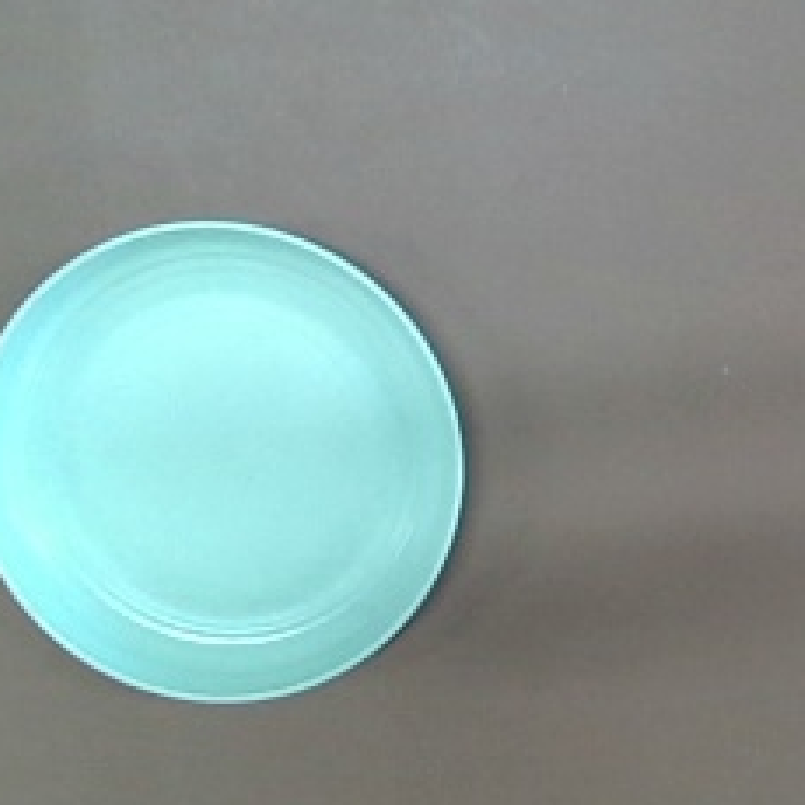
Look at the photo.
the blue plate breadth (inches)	7.8
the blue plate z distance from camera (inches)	22.1
